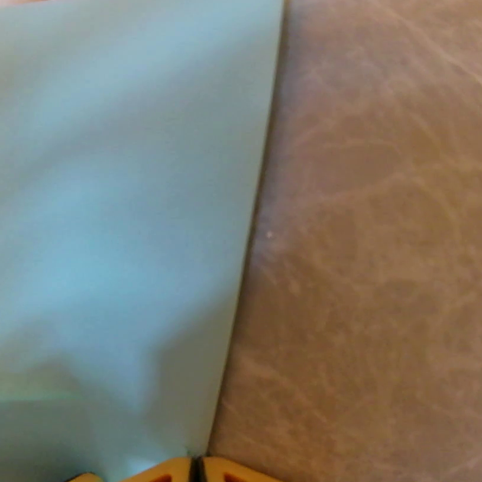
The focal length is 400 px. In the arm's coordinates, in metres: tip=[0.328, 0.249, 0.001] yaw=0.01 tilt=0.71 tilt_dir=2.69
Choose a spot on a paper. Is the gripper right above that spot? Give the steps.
Paper: pixel (78, 164)
Going straight down, the gripper lands at: (198, 456)
Error right in the image ≈ -0.021 m
Error up in the image ≈ 0.070 m
Image right, in the arm's axes = (cos(yaw), sin(yaw)) = (cos(0.01), sin(0.01)) = (1.000, 0.010)
Image up, in the arm's axes = (-sin(yaw), cos(yaw)) = (-0.010, 1.000)
Move = error right × image right + error up × image up = -0.021 × (1.000, 0.010) + 0.070 × (-0.010, 1.000) = (-0.022, 0.070) m
Goal = tip + move = (0.328, 0.249) + (-0.022, 0.070) = (0.306, 0.319) m
Length of the move = √((-0.022)² + 0.070²) = 0.073 m
Lined up (within 0.02 m)? 0.073 ≥ 0.02, so no
